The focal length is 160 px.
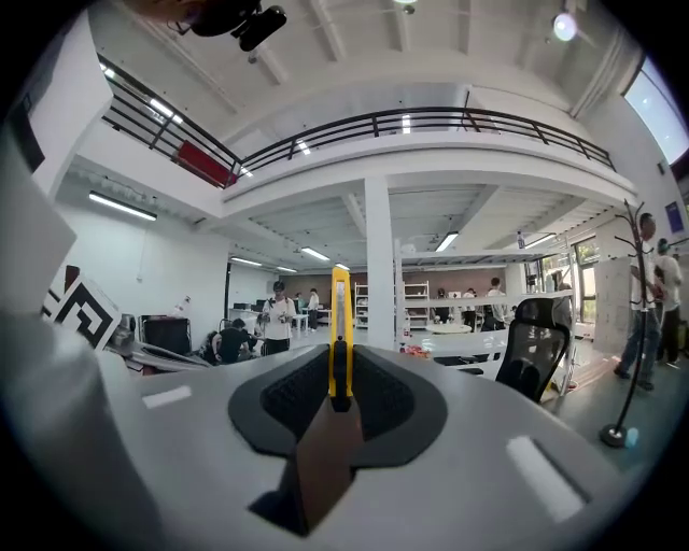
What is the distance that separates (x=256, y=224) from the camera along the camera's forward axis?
9.298 ft

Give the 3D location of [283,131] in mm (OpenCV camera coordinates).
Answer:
(-1755, -4029, 3664)

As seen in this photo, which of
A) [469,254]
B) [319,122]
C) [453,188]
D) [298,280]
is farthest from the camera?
[298,280]

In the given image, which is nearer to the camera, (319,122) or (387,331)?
(387,331)

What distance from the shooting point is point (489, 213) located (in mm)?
2123

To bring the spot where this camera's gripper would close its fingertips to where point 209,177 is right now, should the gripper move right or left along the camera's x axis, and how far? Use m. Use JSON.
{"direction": "left", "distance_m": 2.199}

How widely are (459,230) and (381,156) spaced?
6.983 ft

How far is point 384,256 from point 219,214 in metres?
2.50

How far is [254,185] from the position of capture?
1805 millimetres

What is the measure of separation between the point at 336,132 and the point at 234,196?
5.651 ft

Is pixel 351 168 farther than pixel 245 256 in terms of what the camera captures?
No

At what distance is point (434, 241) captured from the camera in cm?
341.4

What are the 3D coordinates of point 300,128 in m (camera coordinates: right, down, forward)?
(-1.234, -4.049, 3.639)

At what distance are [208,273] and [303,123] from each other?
4.51 m

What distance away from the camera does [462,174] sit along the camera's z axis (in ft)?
3.89

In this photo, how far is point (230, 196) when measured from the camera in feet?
6.48

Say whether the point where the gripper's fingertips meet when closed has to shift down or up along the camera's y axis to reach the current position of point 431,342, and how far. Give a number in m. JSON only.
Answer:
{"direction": "down", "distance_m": 0.631}

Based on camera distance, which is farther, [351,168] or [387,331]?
[351,168]

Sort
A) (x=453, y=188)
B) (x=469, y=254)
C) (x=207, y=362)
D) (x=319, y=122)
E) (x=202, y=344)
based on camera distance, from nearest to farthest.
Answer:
1. (x=469, y=254)
2. (x=453, y=188)
3. (x=207, y=362)
4. (x=202, y=344)
5. (x=319, y=122)

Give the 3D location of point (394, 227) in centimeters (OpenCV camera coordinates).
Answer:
(97.8, -84.3, 301.8)

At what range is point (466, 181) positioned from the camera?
4.100ft

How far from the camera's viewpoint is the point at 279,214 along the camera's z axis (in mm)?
2572

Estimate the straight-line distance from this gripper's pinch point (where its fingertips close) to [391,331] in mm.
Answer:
1201

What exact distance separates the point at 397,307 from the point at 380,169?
4.141 ft

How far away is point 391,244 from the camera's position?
1.27 meters

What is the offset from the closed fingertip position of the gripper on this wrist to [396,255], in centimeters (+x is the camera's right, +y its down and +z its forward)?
(44.4, -18.0, 120.3)

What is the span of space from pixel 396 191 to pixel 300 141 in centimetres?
161.4
